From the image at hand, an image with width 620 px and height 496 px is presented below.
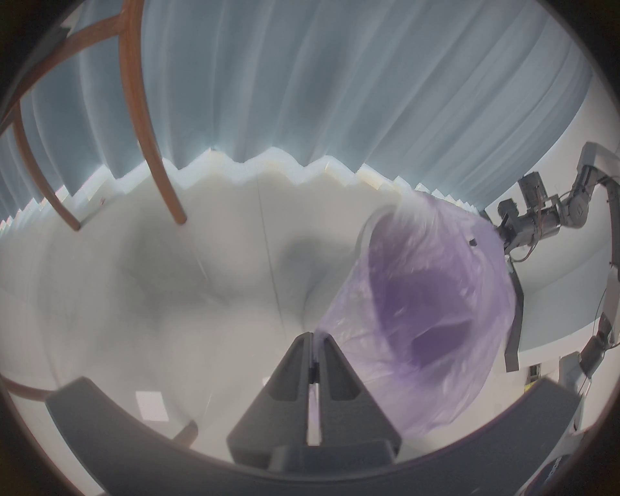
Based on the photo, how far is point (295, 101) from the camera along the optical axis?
35.4cm

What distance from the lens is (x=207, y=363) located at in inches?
8.85

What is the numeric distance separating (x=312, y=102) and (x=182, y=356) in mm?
617

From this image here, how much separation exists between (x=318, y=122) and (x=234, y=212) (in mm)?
316

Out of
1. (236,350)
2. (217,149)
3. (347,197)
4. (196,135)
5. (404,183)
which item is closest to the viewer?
(236,350)

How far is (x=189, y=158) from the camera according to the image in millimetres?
350

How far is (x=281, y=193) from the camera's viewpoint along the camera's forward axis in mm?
463

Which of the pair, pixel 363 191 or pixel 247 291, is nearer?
pixel 247 291

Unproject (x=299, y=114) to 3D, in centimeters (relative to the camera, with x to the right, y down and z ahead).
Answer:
(-3.0, -36.6, 38.0)

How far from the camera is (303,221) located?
0.443m

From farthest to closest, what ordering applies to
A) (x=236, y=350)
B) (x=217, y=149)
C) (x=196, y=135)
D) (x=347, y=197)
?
(x=347, y=197) > (x=217, y=149) > (x=196, y=135) > (x=236, y=350)

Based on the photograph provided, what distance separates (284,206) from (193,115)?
1.078ft

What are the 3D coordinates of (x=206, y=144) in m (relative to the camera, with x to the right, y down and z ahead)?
(-0.294, -0.296, 0.381)

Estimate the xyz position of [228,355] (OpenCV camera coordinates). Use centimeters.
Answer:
(-14.3, 18.7, 24.6)

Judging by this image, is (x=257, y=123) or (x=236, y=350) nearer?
(x=236, y=350)

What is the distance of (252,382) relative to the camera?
236 mm

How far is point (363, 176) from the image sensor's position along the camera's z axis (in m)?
0.670

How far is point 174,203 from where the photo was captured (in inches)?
10.58

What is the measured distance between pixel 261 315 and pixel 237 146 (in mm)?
401

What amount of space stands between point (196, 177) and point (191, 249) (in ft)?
0.740

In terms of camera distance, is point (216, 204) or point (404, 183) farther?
point (404, 183)

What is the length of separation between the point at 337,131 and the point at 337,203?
0.806 feet

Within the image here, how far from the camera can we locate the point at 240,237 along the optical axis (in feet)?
1.180
